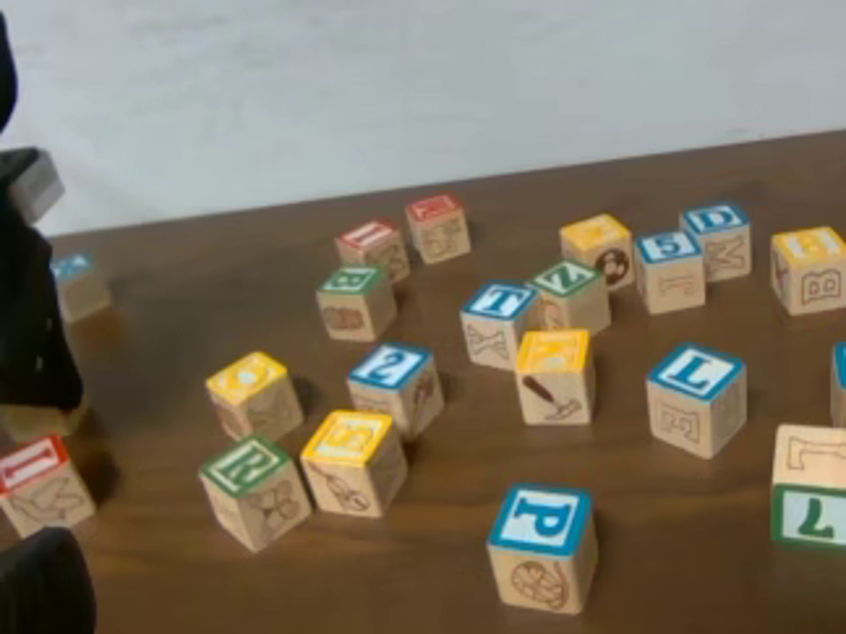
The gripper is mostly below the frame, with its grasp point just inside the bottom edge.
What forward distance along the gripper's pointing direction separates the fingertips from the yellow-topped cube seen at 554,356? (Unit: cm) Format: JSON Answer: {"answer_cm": 25.2}
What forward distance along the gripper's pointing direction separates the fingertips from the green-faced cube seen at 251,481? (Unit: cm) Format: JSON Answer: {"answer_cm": 19.7}
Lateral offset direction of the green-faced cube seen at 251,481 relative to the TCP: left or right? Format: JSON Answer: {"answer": "left"}
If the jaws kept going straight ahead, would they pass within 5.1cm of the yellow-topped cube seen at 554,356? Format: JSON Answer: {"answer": false}
